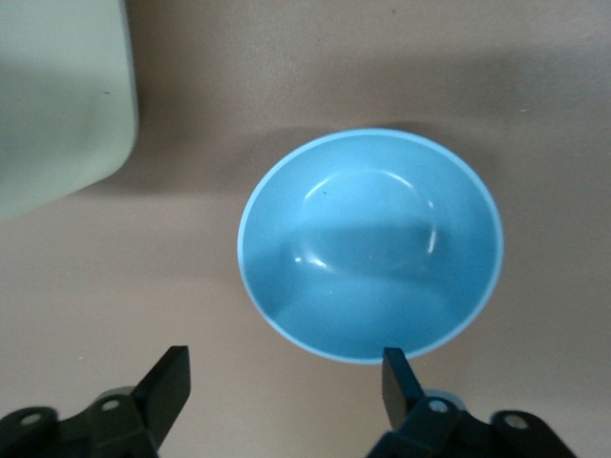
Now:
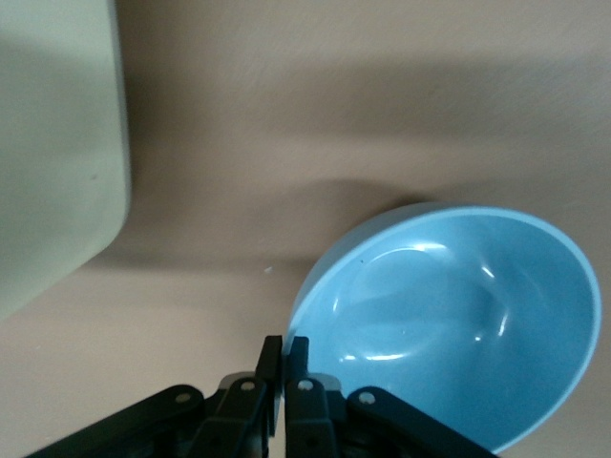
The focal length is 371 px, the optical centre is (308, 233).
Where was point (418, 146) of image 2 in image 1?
[385, 63]
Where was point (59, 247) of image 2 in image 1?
[81, 144]
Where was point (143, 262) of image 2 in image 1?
[153, 187]
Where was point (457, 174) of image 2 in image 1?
[421, 87]
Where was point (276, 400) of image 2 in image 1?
on the gripper
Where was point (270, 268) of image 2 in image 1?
hidden
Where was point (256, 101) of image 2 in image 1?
[241, 31]
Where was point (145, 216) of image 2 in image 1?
[152, 143]
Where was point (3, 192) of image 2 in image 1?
[36, 79]
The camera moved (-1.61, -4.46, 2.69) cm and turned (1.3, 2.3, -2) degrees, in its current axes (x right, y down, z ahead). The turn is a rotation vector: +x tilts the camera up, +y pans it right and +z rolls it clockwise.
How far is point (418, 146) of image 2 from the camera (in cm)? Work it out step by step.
Same point in image 1: (385, 63)
Lens distortion: small
Corrected for the turn = (385, 63) rotated by (-1.3, -2.3, 2) degrees = (375, 77)
Shift in y = 77 - 146 = -69 px
Pixels from centre = 77 - 233 = -156 px
Depth = (focal length * move down - pixels from centre * move ahead) / shift = (371 * (-4.46) - (-156) * 2.69) / (-69) = (-1654.66 - (-419.64)) / (-69) = -1235.02 / (-69) = 17.9 cm
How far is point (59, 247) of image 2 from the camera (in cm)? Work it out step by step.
Same point in image 1: (81, 144)
Lens distortion: small
Corrected for the turn = (81, 144) rotated by (-1.3, -2.3, 2) degrees = (65, 142)
Shift in y = 142 - 247 = -105 px
Pixels from centre = 142 - 233 = -91 px
Depth = (focal length * move down - pixels from centre * move ahead) / shift = (371 * (-4.46) - (-91) * 2.69) / (-105) = (-1654.66 - (-244.79)) / (-105) = -1409.87 / (-105) = 13.4 cm
